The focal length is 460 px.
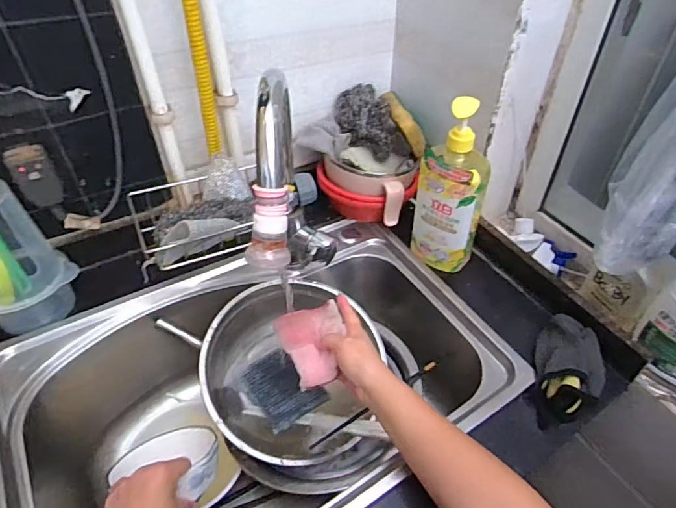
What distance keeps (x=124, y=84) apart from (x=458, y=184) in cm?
44.9

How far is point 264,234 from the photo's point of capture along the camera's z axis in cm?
42.8

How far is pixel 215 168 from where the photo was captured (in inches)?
25.58

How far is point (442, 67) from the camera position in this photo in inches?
27.80

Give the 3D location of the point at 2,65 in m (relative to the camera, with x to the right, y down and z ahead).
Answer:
(-0.363, -0.208, 0.567)

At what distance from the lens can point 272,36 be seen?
0.686 m

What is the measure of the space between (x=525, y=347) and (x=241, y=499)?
17.73 inches

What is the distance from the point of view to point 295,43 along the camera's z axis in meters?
0.712

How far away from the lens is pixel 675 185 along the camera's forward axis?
1.541 ft

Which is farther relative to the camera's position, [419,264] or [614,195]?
[419,264]

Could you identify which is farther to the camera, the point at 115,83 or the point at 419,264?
the point at 419,264

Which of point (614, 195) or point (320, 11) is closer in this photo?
point (614, 195)

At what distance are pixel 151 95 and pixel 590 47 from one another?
58.6 cm

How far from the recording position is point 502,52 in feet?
1.953

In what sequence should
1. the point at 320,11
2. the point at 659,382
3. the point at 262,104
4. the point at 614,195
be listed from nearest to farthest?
the point at 262,104, the point at 614,195, the point at 659,382, the point at 320,11

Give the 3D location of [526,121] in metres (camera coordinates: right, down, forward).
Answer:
(0.303, -0.210, 0.701)

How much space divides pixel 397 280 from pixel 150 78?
0.440 metres

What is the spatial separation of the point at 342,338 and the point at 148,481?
24.4 centimetres

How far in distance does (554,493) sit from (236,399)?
605 mm

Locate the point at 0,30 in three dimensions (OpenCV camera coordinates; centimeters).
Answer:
(-35.2, -23.7, 54.8)

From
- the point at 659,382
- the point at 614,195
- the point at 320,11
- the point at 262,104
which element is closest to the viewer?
the point at 262,104

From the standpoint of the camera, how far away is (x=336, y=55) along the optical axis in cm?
76.0

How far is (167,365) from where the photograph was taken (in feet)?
2.565
